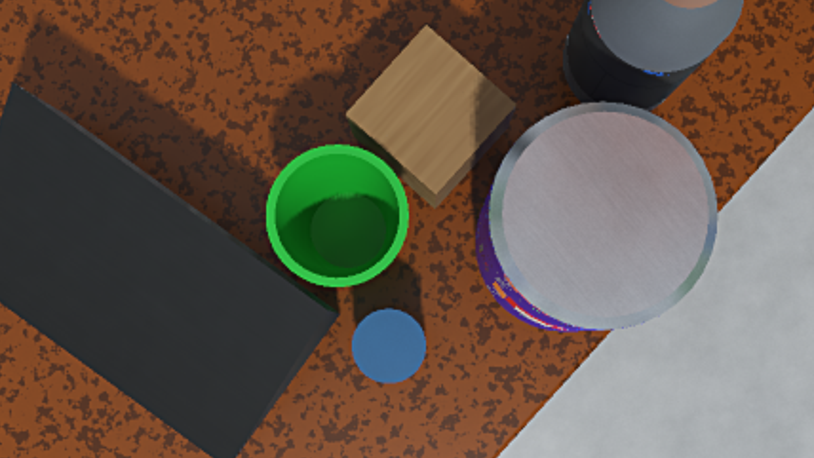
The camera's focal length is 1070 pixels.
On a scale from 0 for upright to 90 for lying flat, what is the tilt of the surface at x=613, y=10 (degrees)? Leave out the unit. 24
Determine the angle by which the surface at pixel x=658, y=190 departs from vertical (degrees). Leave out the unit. 90
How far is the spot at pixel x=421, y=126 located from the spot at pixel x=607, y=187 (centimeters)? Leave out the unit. 9
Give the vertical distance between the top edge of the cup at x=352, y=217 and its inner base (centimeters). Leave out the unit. 5
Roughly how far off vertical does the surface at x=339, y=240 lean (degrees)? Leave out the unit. 90
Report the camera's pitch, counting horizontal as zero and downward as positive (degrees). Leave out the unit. 84
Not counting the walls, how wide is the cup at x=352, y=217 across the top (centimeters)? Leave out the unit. 5
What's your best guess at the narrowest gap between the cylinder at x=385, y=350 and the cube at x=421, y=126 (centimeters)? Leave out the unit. 5
